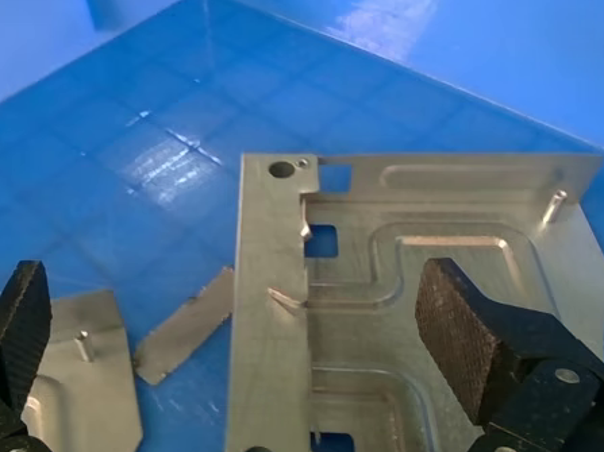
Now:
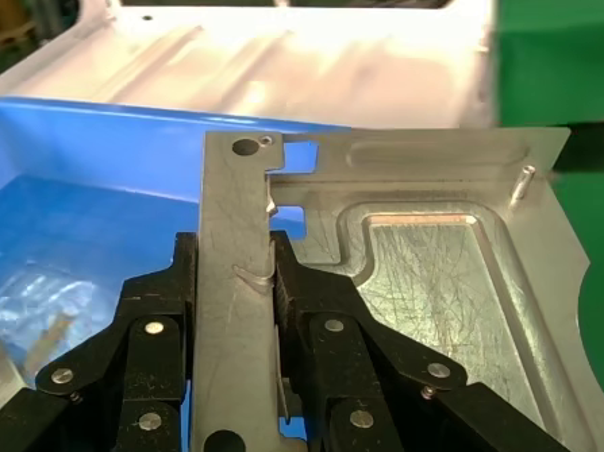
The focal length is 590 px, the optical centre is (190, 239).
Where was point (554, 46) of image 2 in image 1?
out of view
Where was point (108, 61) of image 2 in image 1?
out of view
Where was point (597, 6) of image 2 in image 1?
out of view
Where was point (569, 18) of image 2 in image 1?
out of view
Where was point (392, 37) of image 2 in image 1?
out of view
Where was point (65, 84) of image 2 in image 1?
out of view
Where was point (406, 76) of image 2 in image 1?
out of view
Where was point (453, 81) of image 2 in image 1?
out of view
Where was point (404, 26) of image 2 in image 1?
out of view
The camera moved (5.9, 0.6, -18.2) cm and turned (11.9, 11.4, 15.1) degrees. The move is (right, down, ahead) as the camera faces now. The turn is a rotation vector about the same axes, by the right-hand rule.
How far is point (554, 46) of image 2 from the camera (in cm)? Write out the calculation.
Same point in image 1: out of view, so can't triangulate
Estimated depth: about 118.4 cm
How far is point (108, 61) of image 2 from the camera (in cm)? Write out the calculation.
Same point in image 1: out of view, so can't triangulate
Estimated depth: about 69.3 cm
